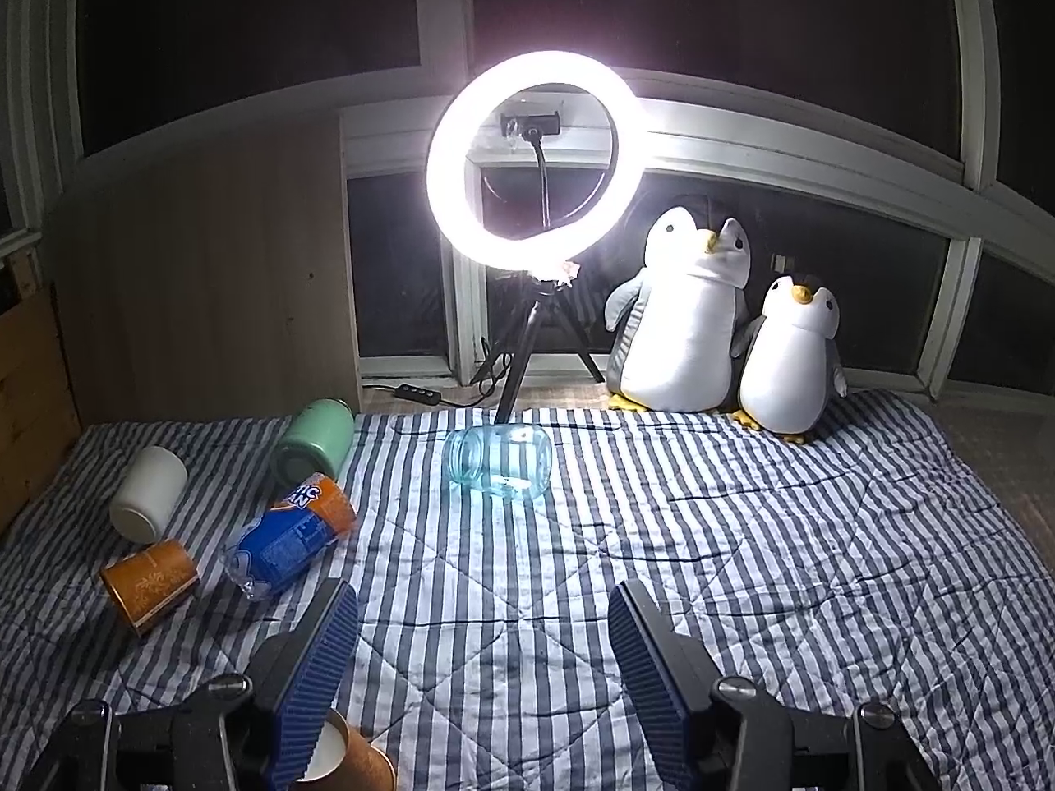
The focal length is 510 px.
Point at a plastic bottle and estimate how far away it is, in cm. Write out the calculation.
Position in the image: (499, 460)
Edges: (444, 461), (554, 461)
Span in pixels = 554 − 444 = 110 px
Real span ≈ 11.3 cm
Depth = focal length × real span / span in pixels = 510 × 11.3 / 110 = 52.4 cm
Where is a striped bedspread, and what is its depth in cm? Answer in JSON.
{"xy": [845, 567], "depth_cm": 40.2}
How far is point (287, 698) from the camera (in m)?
0.075
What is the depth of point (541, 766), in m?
0.301
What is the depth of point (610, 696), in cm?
34.3
